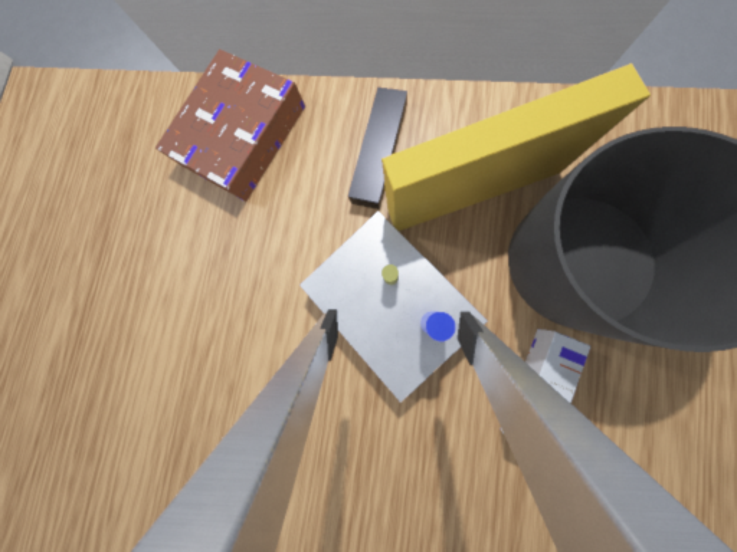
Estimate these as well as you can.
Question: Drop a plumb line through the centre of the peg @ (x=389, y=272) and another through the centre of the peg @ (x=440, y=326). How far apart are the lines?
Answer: about 57 mm

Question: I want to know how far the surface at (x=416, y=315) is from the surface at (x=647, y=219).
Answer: about 238 mm

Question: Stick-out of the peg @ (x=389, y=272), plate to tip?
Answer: about 31 mm

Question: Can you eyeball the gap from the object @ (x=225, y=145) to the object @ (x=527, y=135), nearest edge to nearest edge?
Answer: about 156 mm

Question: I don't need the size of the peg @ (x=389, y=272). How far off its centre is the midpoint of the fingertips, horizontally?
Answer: about 40 mm

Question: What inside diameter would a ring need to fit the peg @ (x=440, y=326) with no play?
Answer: about 22 mm

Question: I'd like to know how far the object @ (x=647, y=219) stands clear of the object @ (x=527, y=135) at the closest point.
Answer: about 18 mm

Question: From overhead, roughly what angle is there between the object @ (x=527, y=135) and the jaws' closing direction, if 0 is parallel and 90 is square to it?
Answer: about 19°

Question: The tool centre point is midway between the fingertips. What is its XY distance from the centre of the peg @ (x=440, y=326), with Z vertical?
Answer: about 31 mm

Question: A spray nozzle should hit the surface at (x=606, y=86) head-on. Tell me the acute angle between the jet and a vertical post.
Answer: about 0°

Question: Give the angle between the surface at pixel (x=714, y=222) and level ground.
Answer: about 86°

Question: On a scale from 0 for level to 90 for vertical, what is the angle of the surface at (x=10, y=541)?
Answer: about 0°

